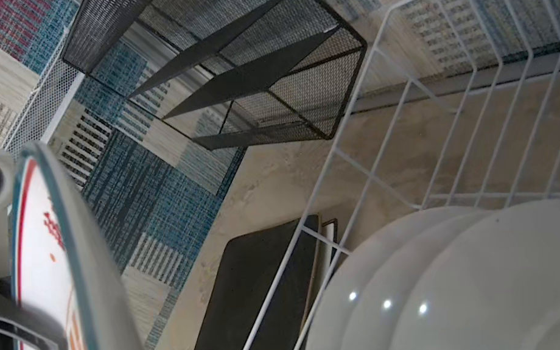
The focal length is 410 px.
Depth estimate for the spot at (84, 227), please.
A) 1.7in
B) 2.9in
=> B) 2.9in
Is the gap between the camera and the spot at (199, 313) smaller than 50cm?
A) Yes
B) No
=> B) No
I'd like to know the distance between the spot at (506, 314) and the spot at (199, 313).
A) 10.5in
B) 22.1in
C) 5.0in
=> B) 22.1in
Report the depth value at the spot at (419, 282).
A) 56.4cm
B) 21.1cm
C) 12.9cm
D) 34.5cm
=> B) 21.1cm
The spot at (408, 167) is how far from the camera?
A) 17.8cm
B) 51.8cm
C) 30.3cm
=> B) 51.8cm
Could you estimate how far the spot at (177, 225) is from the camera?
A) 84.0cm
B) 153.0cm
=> A) 84.0cm
